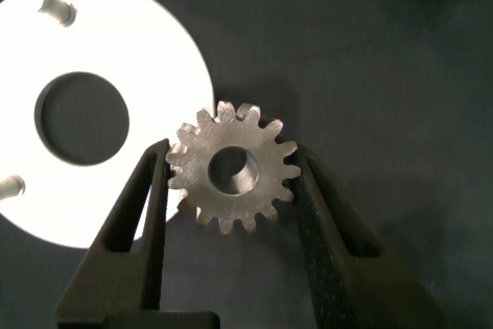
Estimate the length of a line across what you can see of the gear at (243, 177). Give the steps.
Actual size ≈ 4.0 cm
Opposite edges: (196, 117), (275, 217)
Size in pixels = √((275 − 196)² + (217 − 117)²) = 127 px
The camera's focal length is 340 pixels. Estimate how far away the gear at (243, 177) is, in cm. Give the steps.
Distance from the camera = focal length × actual size / size in pixels = 340 × 4.0 / 127 = 10.7 cm
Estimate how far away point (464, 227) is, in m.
0.180
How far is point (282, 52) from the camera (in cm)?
17.0
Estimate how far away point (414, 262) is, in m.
0.184
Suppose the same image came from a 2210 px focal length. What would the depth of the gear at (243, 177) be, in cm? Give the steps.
Distance from the camera = focal length × actual size / size in pixels = 2210 × 4.0 / 127 = 69.6 cm
